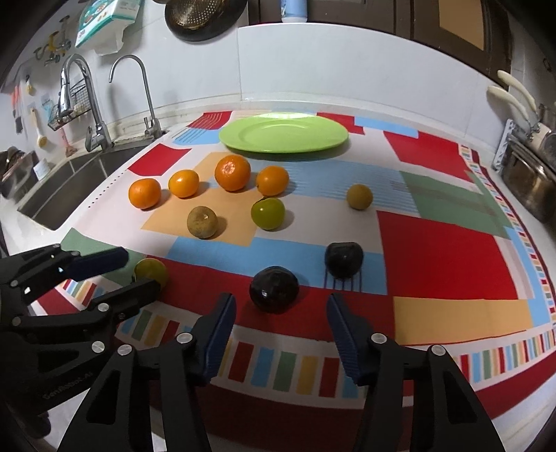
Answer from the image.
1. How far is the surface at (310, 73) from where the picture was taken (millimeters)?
About 369 mm from the camera.
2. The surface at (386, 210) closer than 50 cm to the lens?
yes
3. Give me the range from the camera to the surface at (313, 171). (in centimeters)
Roughly 25.7 cm.
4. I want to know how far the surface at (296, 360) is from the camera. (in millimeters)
The surface at (296, 360) sits about 112 mm away.
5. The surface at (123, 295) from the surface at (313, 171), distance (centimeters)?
About 23.8 cm apart.
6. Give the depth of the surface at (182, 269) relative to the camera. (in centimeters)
The surface at (182, 269) sits about 15.9 cm away.
